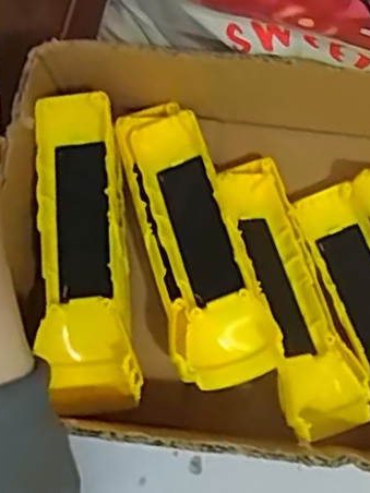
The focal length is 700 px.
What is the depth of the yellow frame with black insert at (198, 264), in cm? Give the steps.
Endpoints: (143, 125), (244, 381)
Actual size ≈ 16.2 cm
Apparent size = √((244 - 143)² + (381 - 125)²) = 275 px
Distance from the camera = focal length · actual size / apparent size = 700 · 16.2 / 275 = 41.2 cm
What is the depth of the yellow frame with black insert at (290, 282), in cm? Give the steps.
Endpoints: (257, 158), (338, 434)
Actual size ≈ 16.9 cm
Apparent size = √((338 - 257)² + (434 - 158)²) = 288 px
Distance from the camera = focal length · actual size / apparent size = 700 · 16.9 / 288 = 41.1 cm
